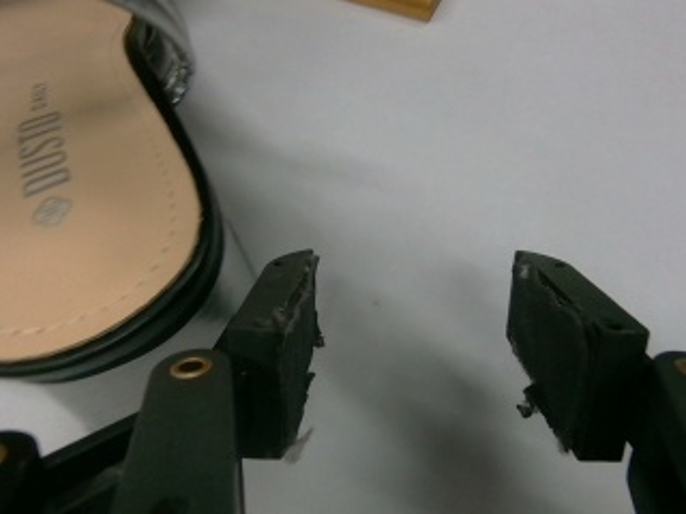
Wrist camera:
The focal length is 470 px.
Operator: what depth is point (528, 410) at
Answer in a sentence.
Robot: Measured from the camera, point (528, 410) is 121 mm away.
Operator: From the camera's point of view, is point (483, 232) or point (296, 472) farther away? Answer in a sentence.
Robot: Of the pair point (296, 472) and point (483, 232), the one farther out is point (483, 232).
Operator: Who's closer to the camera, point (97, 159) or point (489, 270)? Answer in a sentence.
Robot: For point (97, 159) versus point (489, 270), closer to the camera is point (97, 159).
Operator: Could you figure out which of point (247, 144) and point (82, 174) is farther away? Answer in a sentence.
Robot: Given point (247, 144) and point (82, 174), the farther one from the lens is point (247, 144).
